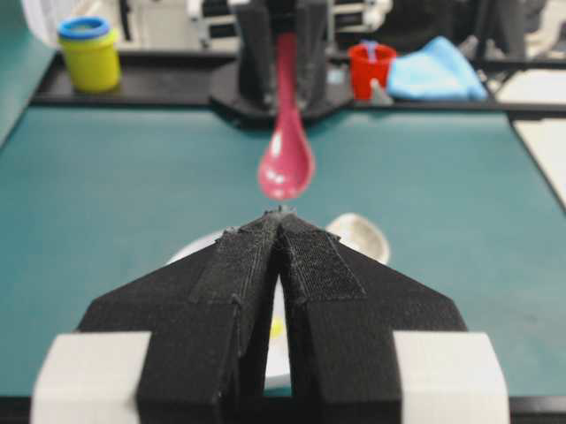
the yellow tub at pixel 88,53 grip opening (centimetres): 7.3
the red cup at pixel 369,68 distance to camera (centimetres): 79.7
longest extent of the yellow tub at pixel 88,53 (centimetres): 10.8
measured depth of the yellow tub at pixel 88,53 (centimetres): 77.2
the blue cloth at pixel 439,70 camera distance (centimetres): 84.7
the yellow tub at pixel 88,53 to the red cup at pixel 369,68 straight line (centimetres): 39.0
